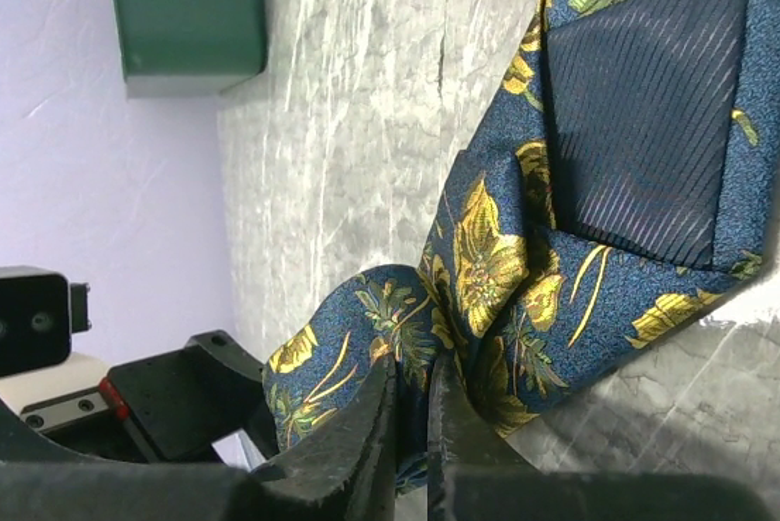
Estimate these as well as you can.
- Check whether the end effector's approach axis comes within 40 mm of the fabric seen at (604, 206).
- Nope.
